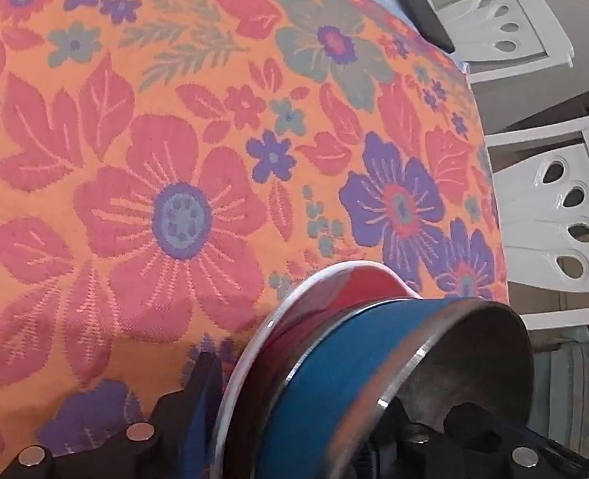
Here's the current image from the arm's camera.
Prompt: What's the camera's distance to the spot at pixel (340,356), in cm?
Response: Its depth is about 9.1 centimetres.

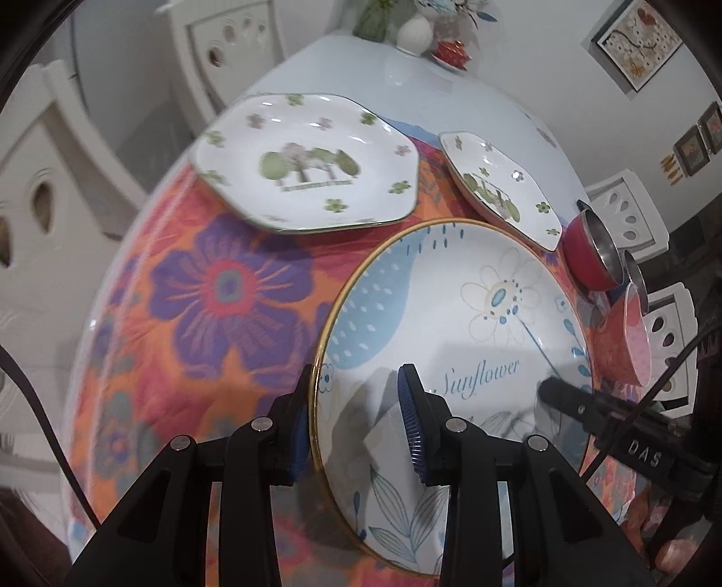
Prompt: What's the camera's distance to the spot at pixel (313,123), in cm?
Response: Its depth is about 24.3 centimetres.

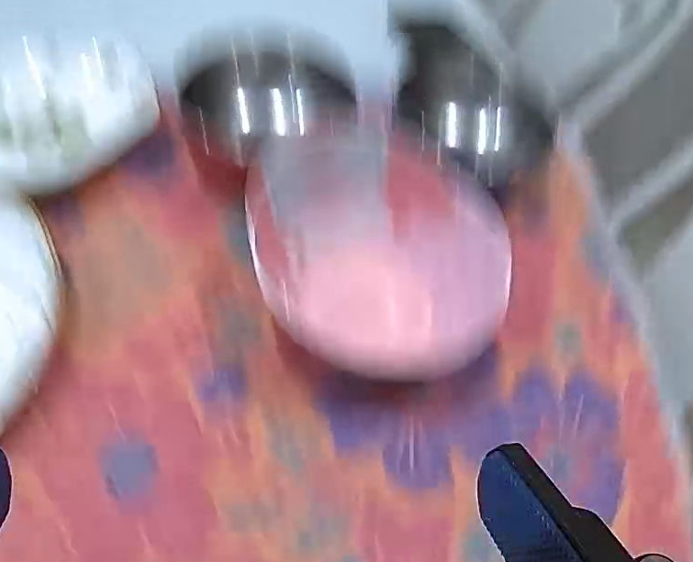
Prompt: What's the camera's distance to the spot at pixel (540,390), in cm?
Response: Its depth is about 33.8 centimetres.

